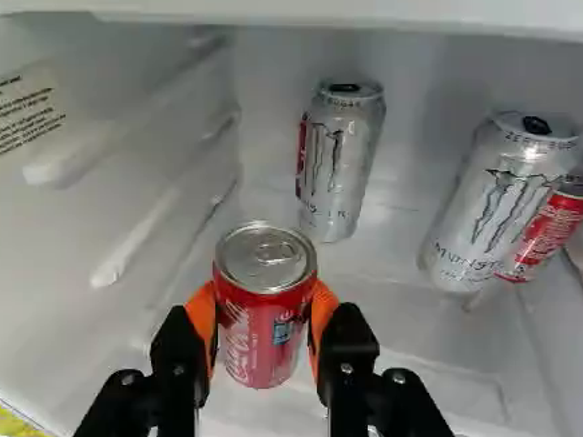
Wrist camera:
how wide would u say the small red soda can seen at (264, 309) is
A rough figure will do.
5 cm.
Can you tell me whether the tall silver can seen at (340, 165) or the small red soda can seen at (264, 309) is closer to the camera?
The small red soda can.
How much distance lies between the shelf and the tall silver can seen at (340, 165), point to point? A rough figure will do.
31 cm.
